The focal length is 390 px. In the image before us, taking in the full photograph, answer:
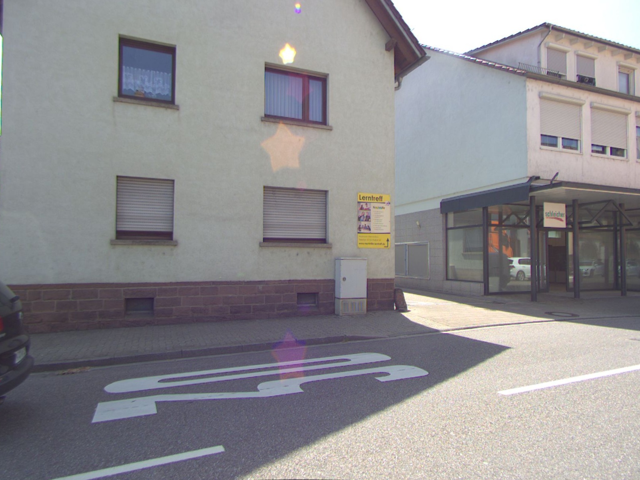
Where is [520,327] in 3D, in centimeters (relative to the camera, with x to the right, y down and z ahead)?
(414, 174, 837)

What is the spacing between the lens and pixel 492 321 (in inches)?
357

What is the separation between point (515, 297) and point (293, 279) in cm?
789

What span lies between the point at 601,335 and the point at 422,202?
10.4 meters

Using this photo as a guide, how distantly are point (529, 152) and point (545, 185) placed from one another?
134 centimetres

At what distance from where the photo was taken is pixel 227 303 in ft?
29.4

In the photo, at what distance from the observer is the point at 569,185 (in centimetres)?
1195

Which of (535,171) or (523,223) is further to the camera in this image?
(523,223)

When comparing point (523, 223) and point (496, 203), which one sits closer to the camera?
point (523, 223)

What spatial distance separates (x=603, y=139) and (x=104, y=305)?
1627cm

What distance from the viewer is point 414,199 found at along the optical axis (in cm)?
1792

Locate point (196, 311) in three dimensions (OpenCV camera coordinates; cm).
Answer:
(-277, 153, 867)

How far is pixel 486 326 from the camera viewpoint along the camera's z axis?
865 cm

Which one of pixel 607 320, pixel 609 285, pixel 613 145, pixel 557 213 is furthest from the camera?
pixel 609 285

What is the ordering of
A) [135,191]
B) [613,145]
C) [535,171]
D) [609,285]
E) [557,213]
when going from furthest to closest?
[609,285]
[613,145]
[557,213]
[535,171]
[135,191]

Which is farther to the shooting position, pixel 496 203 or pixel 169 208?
pixel 496 203

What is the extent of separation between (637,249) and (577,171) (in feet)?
18.5

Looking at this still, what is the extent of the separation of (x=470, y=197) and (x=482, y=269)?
8.34ft

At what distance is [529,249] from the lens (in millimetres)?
13113

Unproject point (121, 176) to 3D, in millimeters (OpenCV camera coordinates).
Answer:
(-4294, -1320, 8302)

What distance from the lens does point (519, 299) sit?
1292 centimetres

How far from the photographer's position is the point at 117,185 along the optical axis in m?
8.24

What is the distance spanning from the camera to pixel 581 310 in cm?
1091
